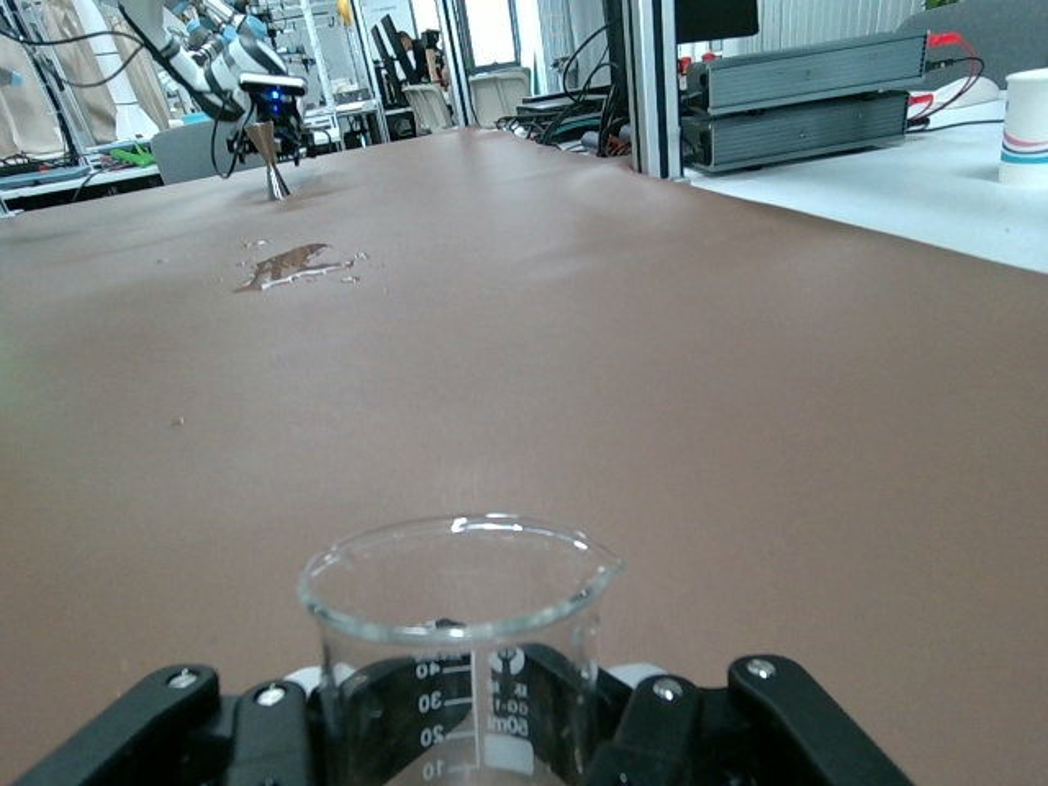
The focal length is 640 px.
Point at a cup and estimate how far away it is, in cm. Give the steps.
Location: (460, 670)
Edge pixels: (323, 650), (595, 648)
Size in pixels = √((595 − 323)² + (650 − 648)²) = 272 px
Actual size ≈ 4.6 cm
Depth = focal length × actual size / size in pixels = 640 × 4.6 / 272 = 10.8 cm
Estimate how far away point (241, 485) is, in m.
0.279
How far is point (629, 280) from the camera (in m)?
0.439
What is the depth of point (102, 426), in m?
0.355
